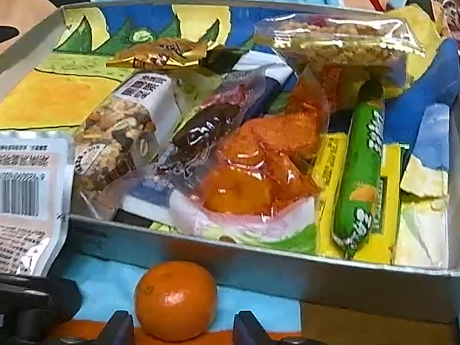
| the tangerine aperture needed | 0.03 m |
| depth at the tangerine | 0.16 m |
